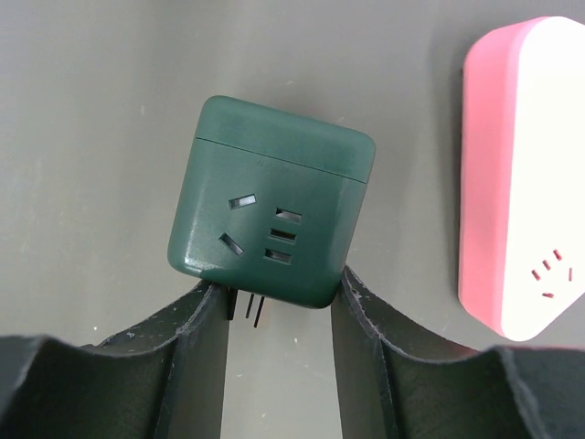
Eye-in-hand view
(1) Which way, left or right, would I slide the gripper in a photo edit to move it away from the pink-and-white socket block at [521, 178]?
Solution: left
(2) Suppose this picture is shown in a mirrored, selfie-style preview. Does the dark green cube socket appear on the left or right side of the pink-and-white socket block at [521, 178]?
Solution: right
